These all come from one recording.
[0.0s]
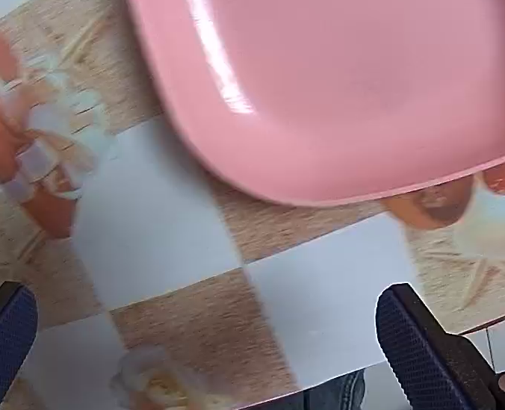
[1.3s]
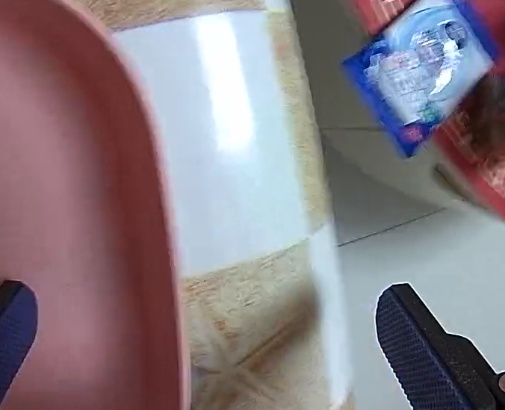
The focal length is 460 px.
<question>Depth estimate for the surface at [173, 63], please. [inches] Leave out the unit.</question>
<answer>4</answer>
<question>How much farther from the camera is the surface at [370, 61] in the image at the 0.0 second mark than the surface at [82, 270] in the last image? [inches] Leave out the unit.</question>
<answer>1</answer>
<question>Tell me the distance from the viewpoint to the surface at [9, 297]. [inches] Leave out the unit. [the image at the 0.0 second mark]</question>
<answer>4</answer>
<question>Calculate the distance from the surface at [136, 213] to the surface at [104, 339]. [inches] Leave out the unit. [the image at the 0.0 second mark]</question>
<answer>2</answer>
